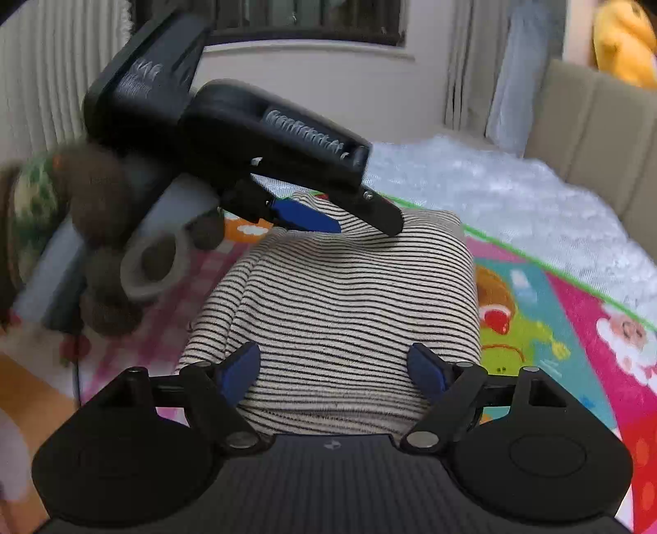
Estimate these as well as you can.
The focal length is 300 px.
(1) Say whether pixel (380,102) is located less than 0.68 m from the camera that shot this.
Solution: no
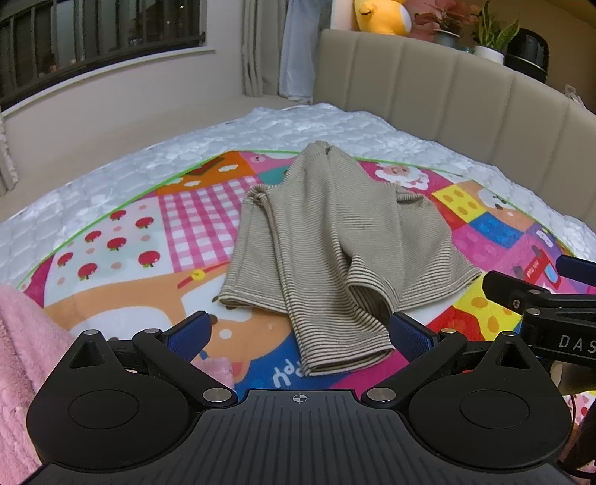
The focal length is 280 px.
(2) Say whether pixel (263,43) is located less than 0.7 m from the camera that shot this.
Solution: no
